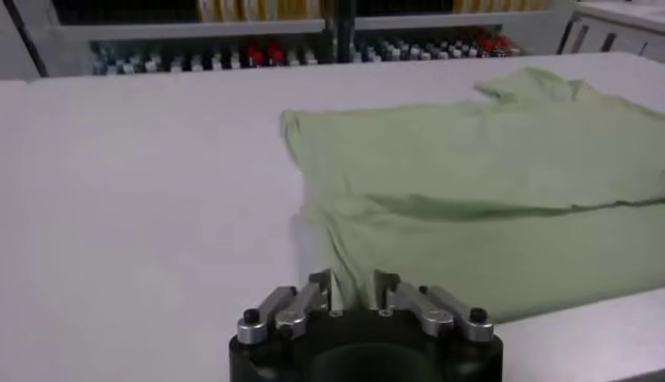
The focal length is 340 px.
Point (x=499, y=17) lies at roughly 51.0 inches from the camera.
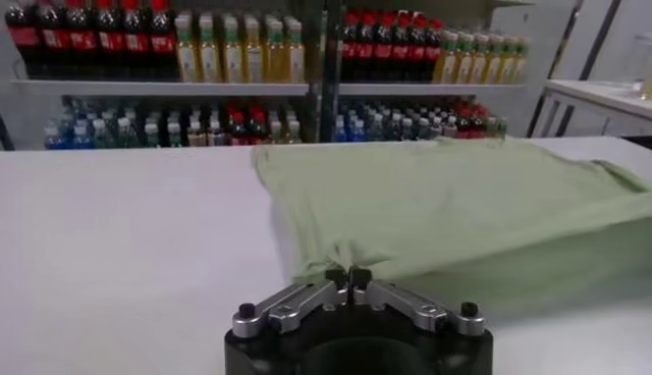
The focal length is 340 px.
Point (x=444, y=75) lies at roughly 50.8 inches from the camera.
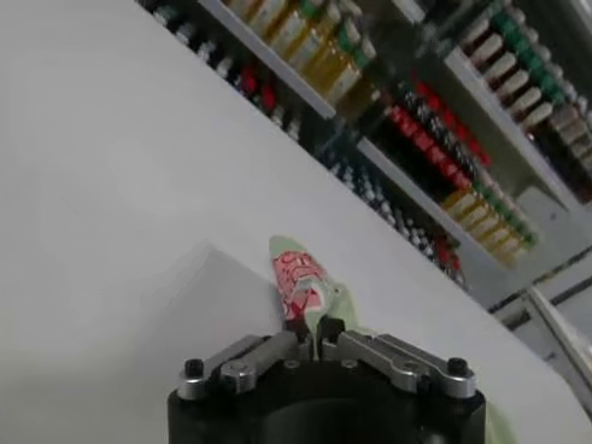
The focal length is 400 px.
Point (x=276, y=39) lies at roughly 41.1 inches from the camera.
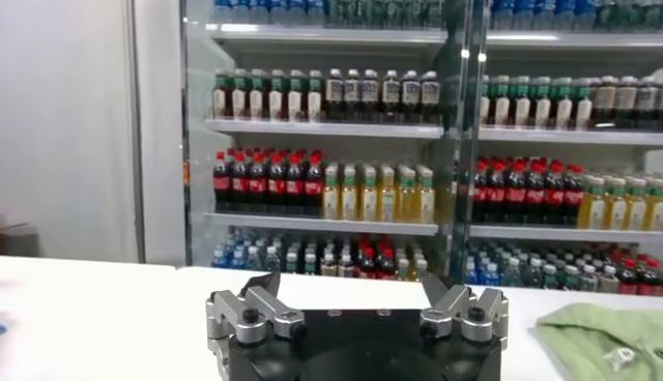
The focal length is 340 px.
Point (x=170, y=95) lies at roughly 59.7 inches from the camera.
